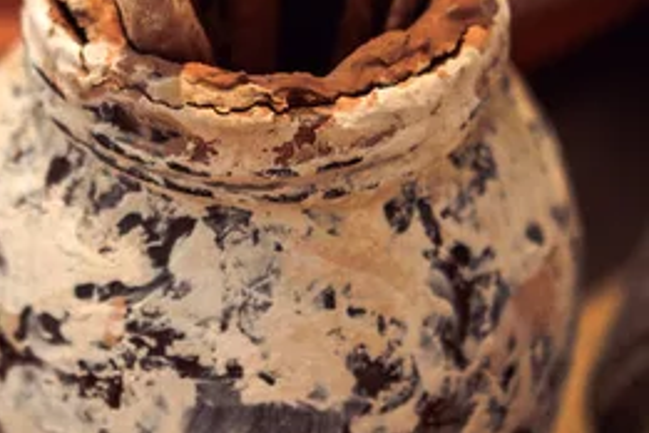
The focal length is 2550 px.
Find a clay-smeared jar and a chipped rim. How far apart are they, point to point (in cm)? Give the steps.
Clay-smeared jar: pixel (257, 317), depth ≈ 39.4 cm
Chipped rim: pixel (267, 108), depth ≈ 37.7 cm
Gap in the image plane ≈ 3.2 cm
Depth gap = 39.4 - 37.7 = 1.7 cm
Distance = √(gap in the image plane² + depth gap²) = √(3.2² + 1.7²) = 3.6 cm
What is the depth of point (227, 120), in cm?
37.5
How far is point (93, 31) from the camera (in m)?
0.389
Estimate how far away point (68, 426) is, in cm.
40.5
